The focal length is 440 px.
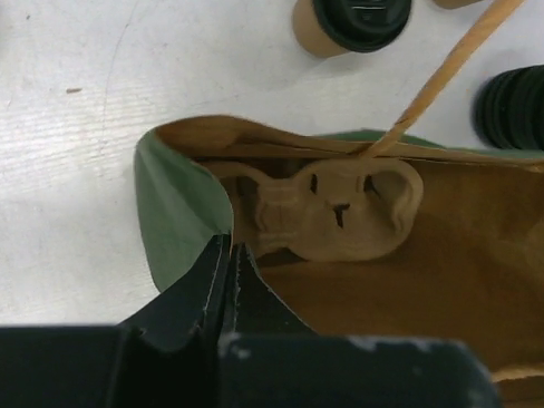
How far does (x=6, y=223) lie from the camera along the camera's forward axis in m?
0.359

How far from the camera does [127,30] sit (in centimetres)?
37.8

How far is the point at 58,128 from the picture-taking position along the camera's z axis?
367 mm

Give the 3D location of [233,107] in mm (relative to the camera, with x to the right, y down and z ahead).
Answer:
(-37, -92, 415)

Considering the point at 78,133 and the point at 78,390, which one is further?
the point at 78,133

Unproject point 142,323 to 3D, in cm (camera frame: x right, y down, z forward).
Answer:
(-2.3, 2.1, 7.7)

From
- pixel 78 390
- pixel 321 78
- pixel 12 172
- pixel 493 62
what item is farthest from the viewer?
pixel 493 62

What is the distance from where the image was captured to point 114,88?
0.379 meters

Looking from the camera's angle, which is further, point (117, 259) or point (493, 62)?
point (493, 62)

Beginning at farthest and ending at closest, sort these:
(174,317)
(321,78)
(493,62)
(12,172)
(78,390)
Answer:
(493,62), (321,78), (12,172), (174,317), (78,390)

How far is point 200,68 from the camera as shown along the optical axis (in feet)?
1.318

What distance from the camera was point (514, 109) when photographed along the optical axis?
44.4 cm

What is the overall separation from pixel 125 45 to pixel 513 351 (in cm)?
36.5

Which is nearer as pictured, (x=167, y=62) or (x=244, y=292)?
(x=244, y=292)

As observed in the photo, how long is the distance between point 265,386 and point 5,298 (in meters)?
0.410

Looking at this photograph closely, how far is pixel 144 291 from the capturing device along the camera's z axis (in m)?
0.401

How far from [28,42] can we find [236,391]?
1.343ft

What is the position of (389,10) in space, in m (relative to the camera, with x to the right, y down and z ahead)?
(0.092, -0.152, 0.346)

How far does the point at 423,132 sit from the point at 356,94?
89 mm

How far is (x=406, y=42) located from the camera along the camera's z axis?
46.8 cm

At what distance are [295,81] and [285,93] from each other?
0.051 feet

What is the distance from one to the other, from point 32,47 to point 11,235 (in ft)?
0.529

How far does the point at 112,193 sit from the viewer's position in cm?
38.5
